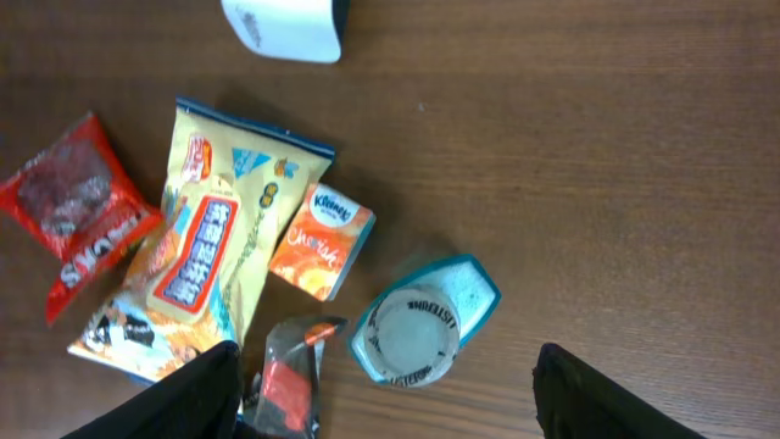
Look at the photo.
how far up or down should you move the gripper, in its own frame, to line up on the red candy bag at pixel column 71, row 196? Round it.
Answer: The up/down offset of the red candy bag at pixel column 71, row 196 from the tool axis, in the gripper frame, is 2 inches down.
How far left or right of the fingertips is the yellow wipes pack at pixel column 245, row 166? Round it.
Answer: About 4 inches left.
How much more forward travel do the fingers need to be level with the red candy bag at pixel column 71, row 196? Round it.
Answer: 9 inches ahead.
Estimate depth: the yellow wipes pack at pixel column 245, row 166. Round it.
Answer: Around 12 inches.
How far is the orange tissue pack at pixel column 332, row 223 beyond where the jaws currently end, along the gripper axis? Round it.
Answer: About 7 inches along the axis.
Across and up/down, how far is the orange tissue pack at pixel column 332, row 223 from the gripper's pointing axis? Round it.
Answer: It's 2 inches left and 2 inches down in the gripper's frame.
